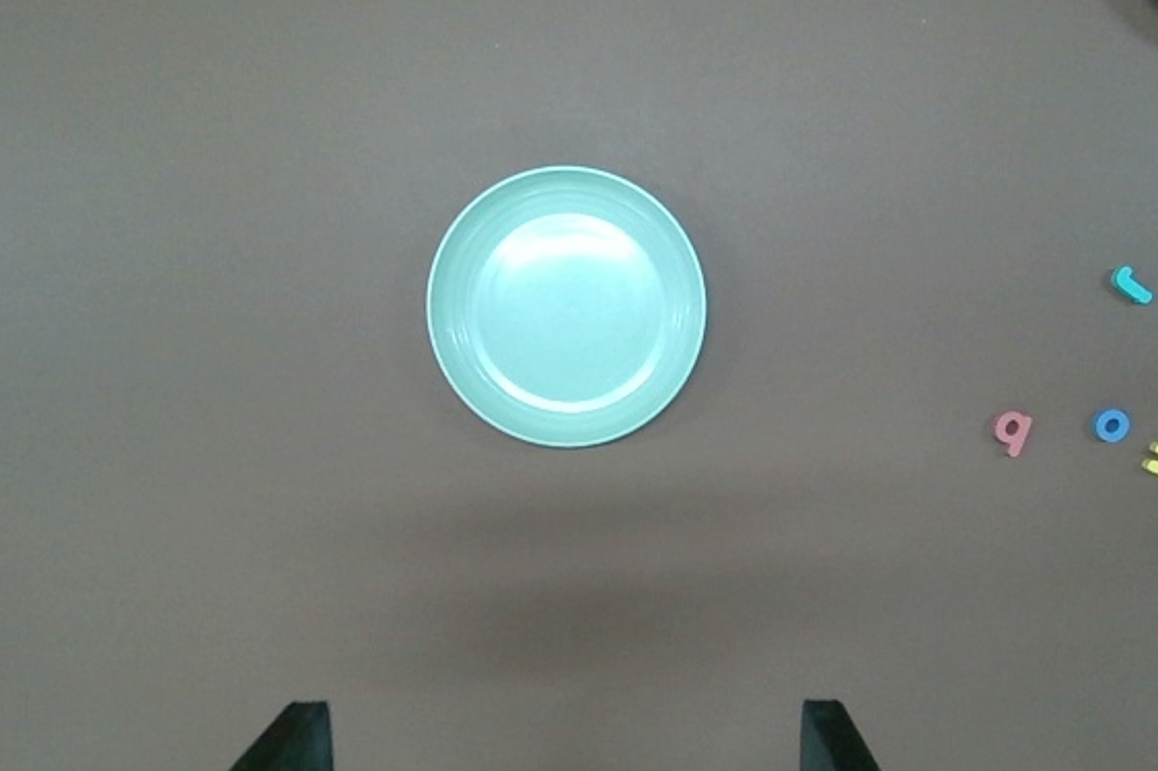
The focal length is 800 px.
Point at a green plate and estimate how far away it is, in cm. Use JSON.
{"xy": [564, 297], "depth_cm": 58.5}
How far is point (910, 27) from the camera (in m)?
0.564
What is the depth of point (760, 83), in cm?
56.9
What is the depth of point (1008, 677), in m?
0.633
